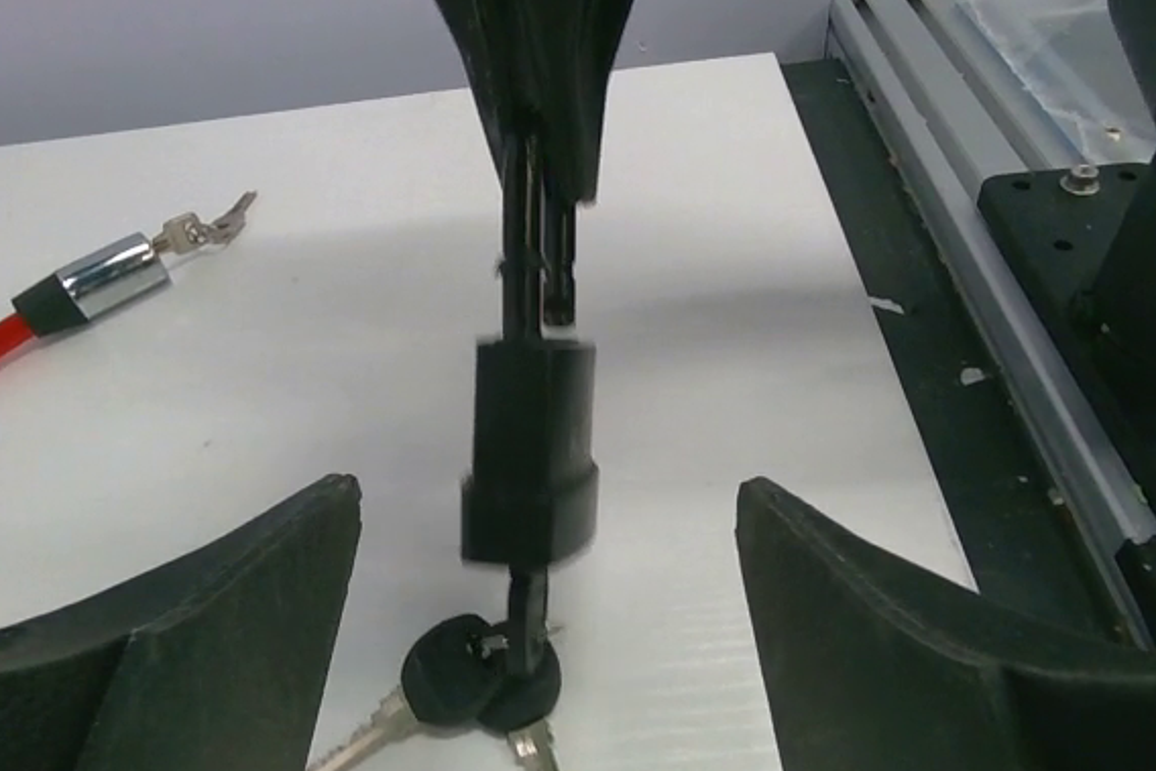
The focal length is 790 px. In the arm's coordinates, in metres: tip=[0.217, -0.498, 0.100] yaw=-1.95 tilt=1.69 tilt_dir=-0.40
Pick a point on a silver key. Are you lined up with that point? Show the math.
Silver key: at (530, 743)
Spot straight below the gripper: (554, 536)
Error right in the picture ~ -0.015 m
Error up in the picture ~ -0.010 m
Picture right, in the arm's axes = (cos(yaw), sin(yaw)) = (cos(-1.95), sin(-1.95)) = (-0.370, -0.929)
Picture up, in the arm's axes = (-sin(yaw), cos(yaw)) = (0.929, -0.370)
Move = error right * picture right + error up * picture up = -0.015 * (-0.370, -0.929) + (-0.010) * (0.929, -0.370) = (-0.004, 0.018) m
New position = tip + move = (0.217, -0.498) + (-0.004, 0.018) = (0.213, -0.480) m
Distance to move = sqrt((-0.004)**2 + 0.018**2) = 0.018 m
Lined up (within 0.02 m)? 0.018 < 0.02, so yes
